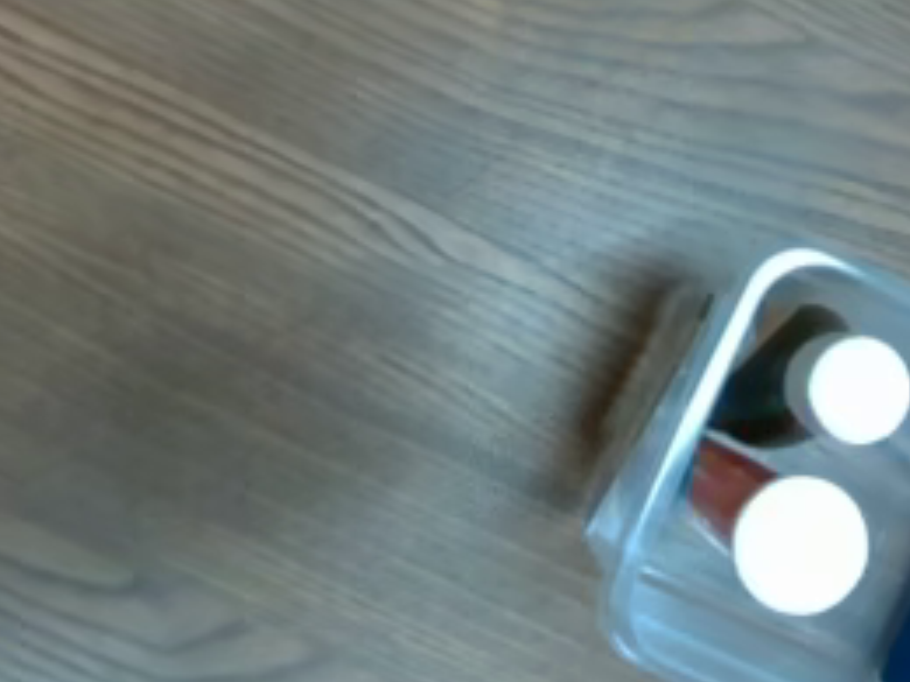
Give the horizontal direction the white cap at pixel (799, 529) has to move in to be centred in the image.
left
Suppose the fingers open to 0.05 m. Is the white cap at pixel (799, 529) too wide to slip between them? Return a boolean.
false
